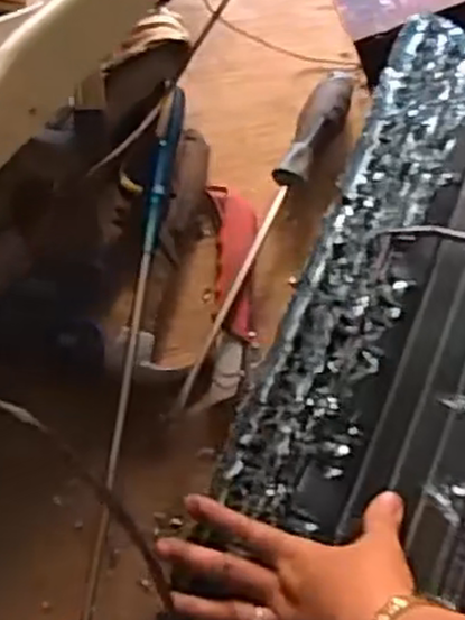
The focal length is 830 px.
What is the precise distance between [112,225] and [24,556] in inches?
9.18

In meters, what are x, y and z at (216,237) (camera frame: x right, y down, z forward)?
(-0.012, -0.057, 0.640)

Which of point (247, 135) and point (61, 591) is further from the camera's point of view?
point (247, 135)

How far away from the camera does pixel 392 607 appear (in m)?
0.447

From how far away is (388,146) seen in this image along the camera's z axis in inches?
26.36

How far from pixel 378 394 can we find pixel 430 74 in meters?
0.269

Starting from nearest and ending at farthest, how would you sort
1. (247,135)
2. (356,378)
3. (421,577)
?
(421,577) < (356,378) < (247,135)

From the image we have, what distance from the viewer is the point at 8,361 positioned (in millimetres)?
589

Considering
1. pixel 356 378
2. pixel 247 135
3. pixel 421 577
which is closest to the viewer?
pixel 421 577

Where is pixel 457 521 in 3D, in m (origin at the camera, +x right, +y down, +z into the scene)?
(0.134, 0.125, 0.565)

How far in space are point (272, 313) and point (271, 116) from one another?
16.9 centimetres

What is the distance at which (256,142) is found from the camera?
678 mm

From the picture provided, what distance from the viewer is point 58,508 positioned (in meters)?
0.581

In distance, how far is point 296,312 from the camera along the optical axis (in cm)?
62.4

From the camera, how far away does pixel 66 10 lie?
438 millimetres

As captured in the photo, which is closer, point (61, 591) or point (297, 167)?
point (61, 591)

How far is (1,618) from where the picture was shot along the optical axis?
0.560 meters

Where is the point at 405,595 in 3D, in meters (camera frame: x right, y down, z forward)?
(0.082, 0.137, 0.459)

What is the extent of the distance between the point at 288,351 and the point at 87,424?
0.492 feet

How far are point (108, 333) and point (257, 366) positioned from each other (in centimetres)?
11.0

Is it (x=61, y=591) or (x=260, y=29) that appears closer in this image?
(x=61, y=591)

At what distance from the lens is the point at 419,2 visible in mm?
876

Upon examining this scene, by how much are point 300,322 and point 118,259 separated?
139mm
